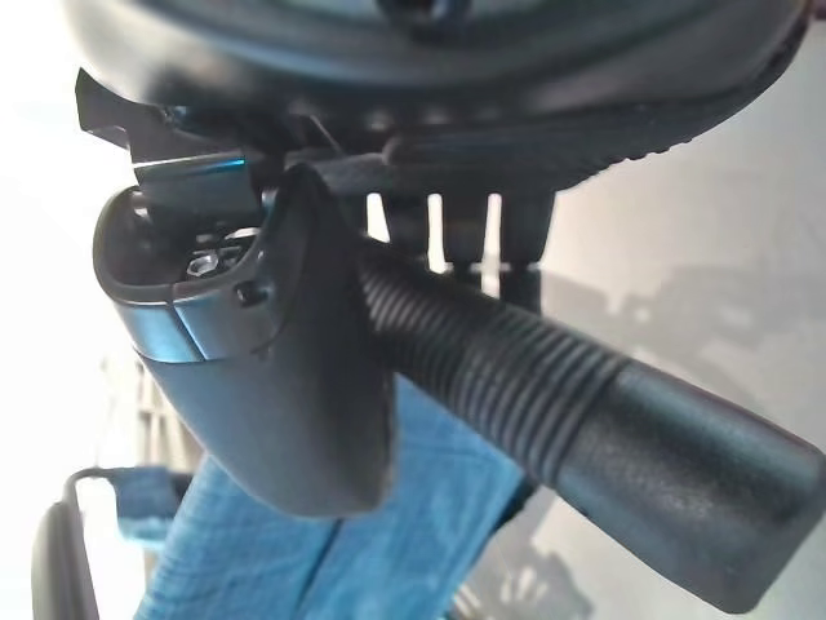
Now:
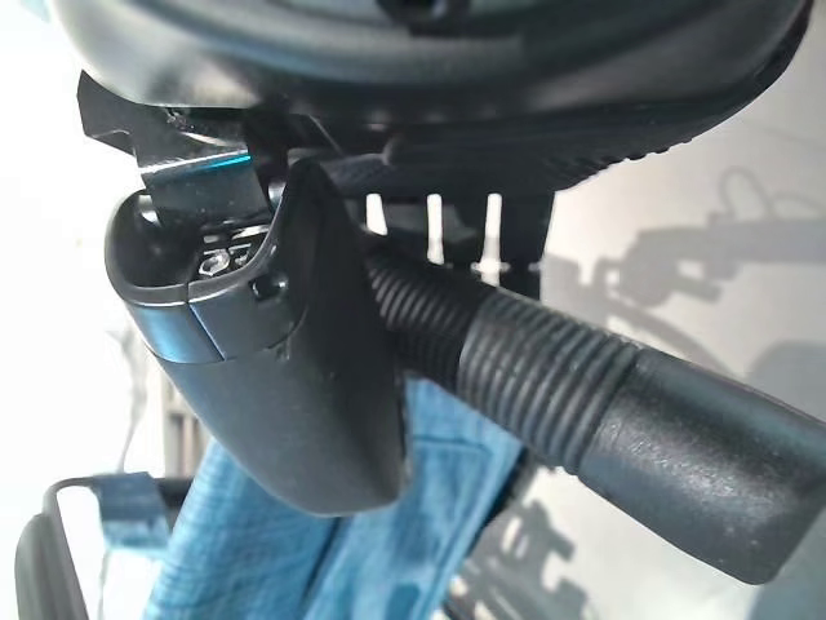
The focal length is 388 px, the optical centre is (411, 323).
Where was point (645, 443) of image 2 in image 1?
moved
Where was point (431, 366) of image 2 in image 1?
on the gripper
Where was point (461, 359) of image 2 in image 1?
moved
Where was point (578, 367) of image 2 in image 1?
moved
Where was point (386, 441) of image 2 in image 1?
on the gripper
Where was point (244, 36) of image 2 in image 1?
on the gripper
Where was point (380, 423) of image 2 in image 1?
on the gripper
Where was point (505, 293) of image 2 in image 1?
on the gripper
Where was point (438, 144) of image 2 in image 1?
on the gripper
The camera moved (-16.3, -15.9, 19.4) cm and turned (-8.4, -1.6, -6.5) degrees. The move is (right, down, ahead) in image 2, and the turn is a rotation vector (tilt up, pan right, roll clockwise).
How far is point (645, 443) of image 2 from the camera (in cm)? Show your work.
In image 1: it moved, so can't triangulate
Depth: about 6.3 cm
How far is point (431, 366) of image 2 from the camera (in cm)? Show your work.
In image 1: it moves with the camera, so can't triangulate
Depth: about 8.3 cm
